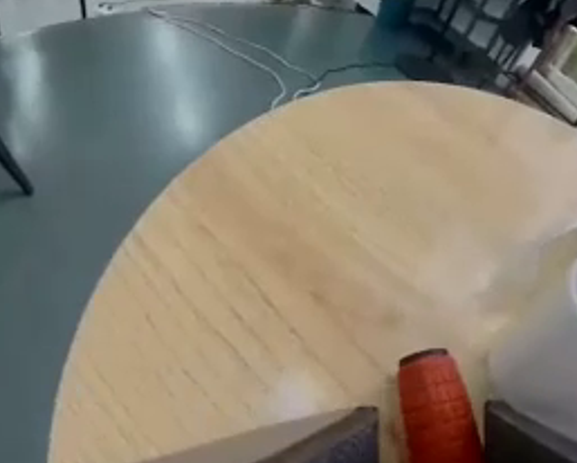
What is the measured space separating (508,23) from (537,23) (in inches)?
9.27

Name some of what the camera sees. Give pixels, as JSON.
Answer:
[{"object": "screwdriver", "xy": [443, 452]}]

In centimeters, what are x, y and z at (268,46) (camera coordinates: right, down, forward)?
(-17.0, -105.1, 191.3)

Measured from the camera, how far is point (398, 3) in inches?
86.99

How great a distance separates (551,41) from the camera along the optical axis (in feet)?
4.12

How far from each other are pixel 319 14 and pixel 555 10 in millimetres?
1658

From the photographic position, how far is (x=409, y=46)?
7.200 feet

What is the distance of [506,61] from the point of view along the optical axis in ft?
6.61

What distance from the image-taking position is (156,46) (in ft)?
6.14

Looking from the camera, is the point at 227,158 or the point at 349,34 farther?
the point at 349,34

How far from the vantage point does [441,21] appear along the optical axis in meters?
2.27

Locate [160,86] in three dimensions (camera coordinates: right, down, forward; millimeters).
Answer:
(-620, -653, 1603)

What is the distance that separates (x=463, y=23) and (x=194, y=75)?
1847mm

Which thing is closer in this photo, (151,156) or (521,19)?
(151,156)

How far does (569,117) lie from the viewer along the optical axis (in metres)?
1.65

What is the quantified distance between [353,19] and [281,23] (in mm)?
632

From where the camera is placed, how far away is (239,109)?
147.7 centimetres
